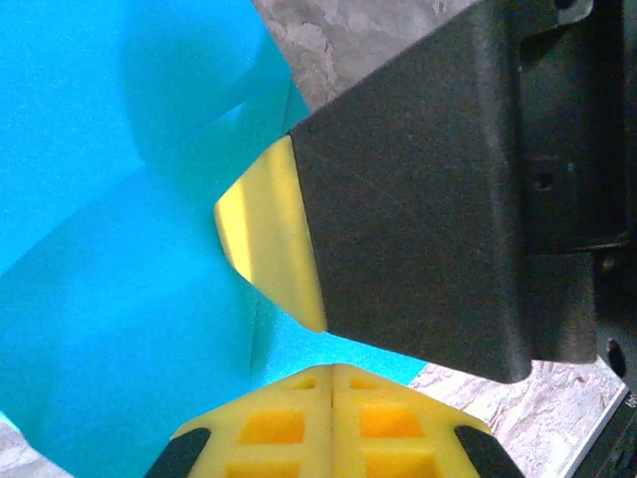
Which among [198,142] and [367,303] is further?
[198,142]

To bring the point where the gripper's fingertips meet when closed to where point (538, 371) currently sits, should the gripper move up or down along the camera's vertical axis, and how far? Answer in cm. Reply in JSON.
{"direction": "down", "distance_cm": 3.3}

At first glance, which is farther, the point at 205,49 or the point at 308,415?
the point at 205,49

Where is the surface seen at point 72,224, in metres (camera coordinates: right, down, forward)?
(-0.053, -0.003, 0.081)

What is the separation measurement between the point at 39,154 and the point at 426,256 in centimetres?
7.7

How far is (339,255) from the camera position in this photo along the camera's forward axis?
65 mm

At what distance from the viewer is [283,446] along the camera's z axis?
0.193 feet

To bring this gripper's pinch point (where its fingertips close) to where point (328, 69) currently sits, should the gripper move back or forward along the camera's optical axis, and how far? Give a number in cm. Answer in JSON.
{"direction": "forward", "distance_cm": 1.9}

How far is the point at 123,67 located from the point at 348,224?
0.062 meters

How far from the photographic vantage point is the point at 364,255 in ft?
0.211

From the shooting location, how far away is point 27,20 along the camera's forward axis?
7.4cm

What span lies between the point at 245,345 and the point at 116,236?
43 millimetres

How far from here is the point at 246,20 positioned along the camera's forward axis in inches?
3.80

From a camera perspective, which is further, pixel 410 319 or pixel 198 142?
pixel 198 142

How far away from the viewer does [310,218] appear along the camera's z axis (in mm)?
65

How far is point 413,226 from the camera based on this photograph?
0.061 meters

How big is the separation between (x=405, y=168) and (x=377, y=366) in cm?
9.3

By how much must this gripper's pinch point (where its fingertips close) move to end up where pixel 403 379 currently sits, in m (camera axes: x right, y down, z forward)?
(0.028, 0.016, 0.048)

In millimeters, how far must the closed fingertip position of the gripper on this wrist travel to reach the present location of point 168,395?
40

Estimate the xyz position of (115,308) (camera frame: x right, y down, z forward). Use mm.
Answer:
(-47, 15, 87)

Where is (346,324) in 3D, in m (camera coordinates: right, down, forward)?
(0.004, 0.015, 0.068)

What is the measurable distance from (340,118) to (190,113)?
4.8 cm

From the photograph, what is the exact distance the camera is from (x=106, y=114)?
0.082 m

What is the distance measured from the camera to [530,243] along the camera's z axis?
0.062 metres

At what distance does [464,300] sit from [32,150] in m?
0.085
